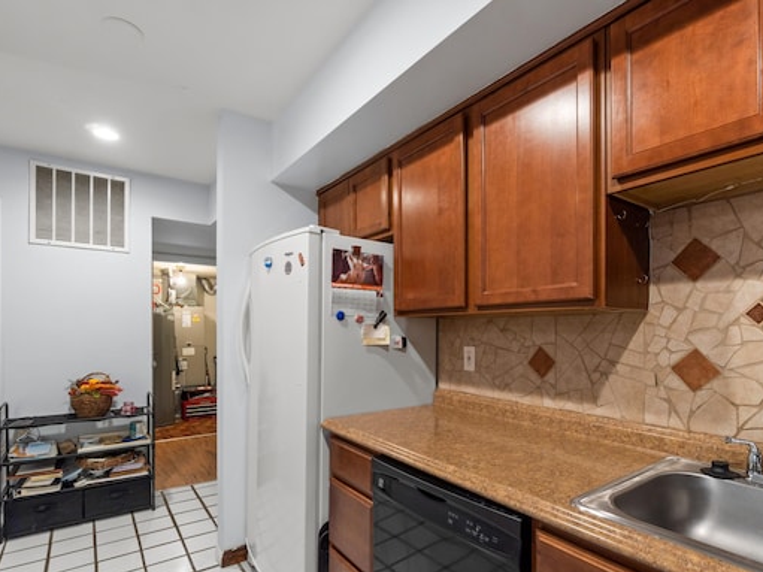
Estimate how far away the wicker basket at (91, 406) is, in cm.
290.0
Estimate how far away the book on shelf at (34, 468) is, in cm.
284.2
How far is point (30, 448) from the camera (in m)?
2.748
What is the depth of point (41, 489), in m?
2.656
